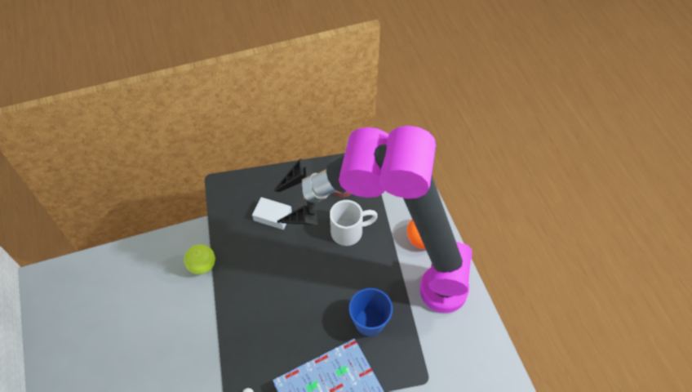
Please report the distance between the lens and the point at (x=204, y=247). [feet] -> 4.7
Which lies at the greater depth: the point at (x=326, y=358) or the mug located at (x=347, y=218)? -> mug located at (x=347, y=218)
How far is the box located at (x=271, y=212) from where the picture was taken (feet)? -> 4.9
